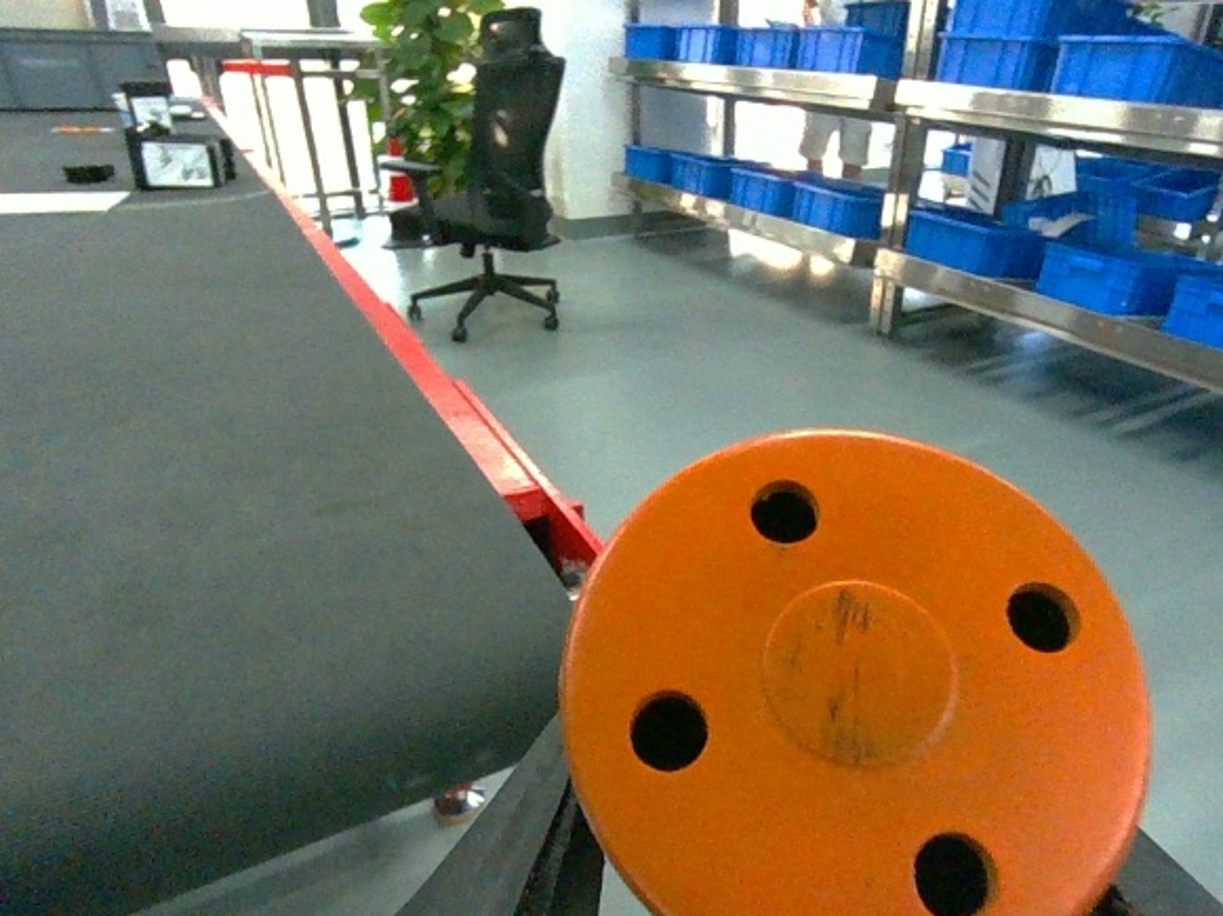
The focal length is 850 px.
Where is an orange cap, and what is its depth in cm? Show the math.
Position in the image: (857, 706)
Opposite edges: (565, 719), (1148, 719)
Size in pixels = 1148 − 565 = 583 px
True size ≈ 4.5 cm
Depth = focal length × true size / size in pixels = 850 × 4.5 / 583 = 6.6 cm
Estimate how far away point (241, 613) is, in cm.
46.3
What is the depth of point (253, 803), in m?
0.39
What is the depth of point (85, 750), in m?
0.38
